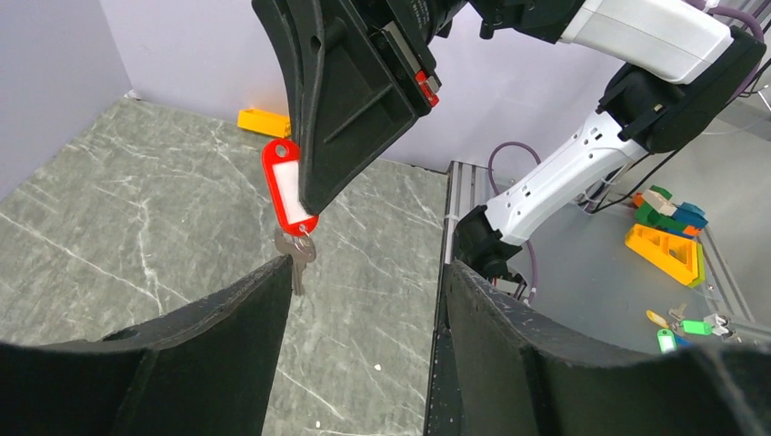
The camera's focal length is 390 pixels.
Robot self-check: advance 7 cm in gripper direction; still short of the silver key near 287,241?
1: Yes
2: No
2: No
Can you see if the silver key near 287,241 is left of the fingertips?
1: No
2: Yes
2: Yes
